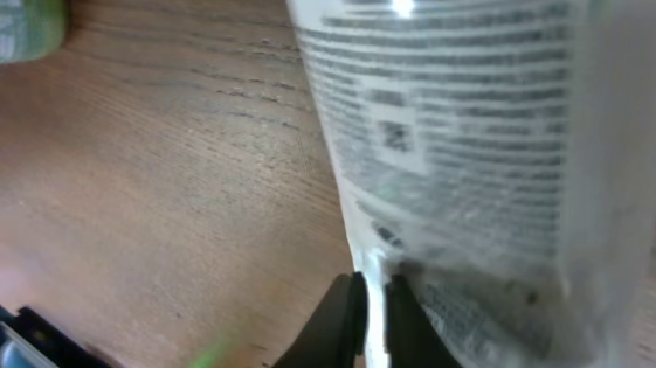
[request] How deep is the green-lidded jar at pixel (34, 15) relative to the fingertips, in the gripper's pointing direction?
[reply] 59 mm
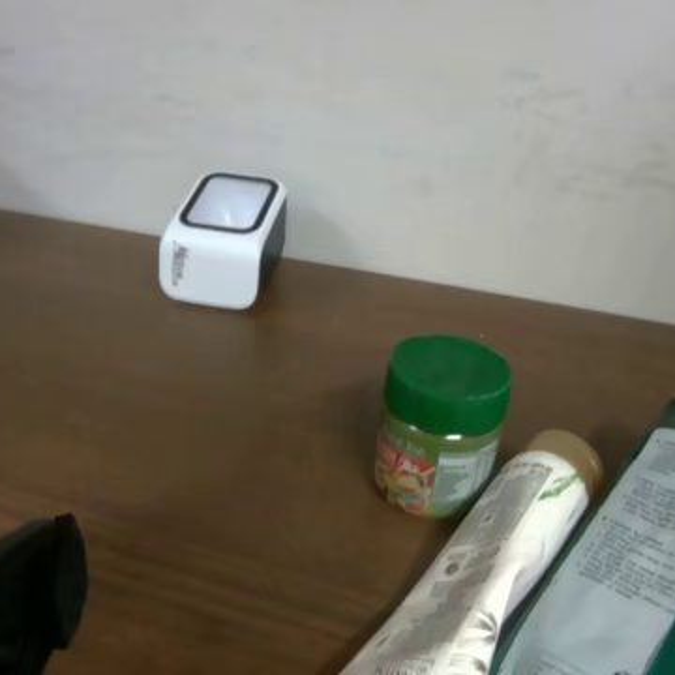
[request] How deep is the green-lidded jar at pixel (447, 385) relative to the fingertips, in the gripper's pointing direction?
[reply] 197 mm
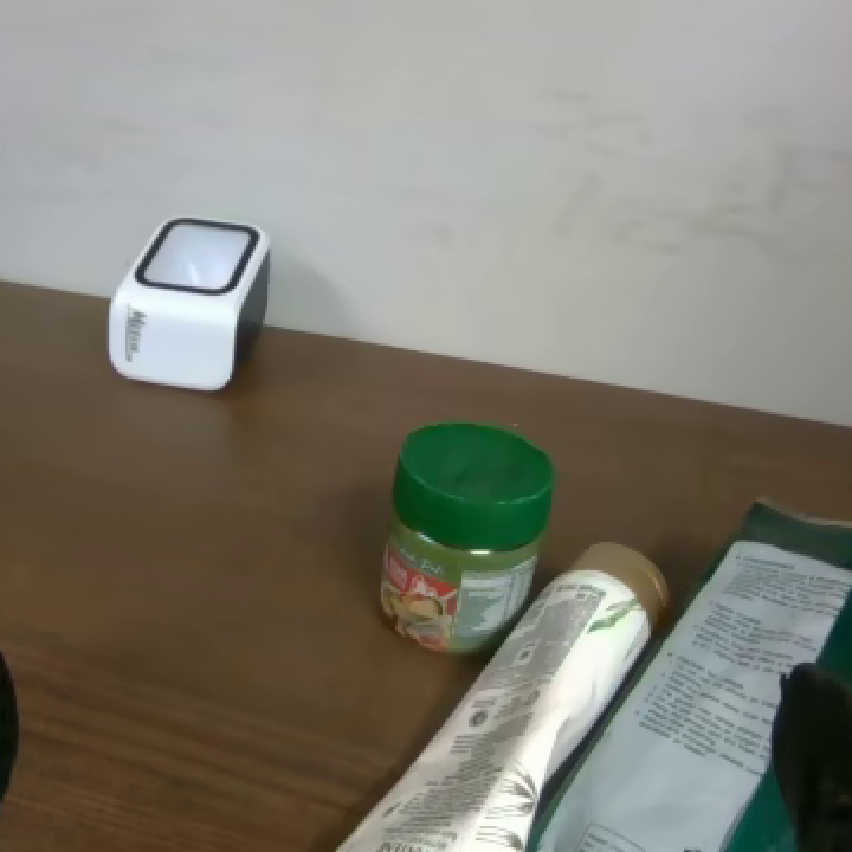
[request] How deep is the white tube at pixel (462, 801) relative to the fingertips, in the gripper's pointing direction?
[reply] 96 mm
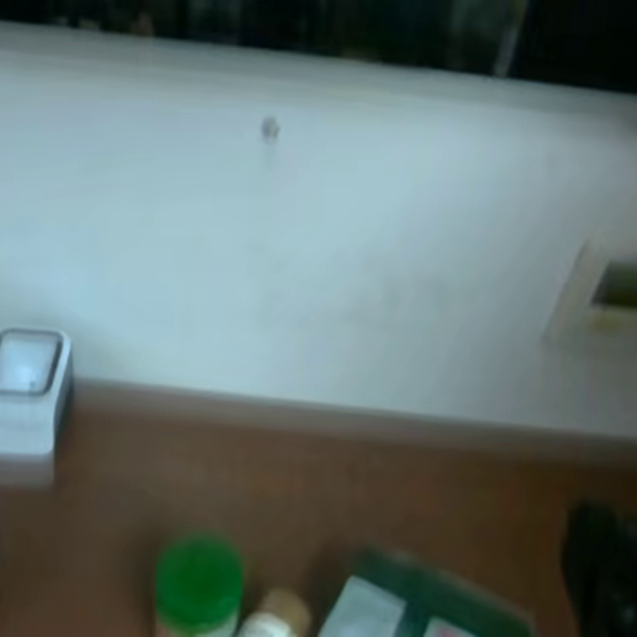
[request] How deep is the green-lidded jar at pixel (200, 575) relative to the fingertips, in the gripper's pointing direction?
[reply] 236 mm
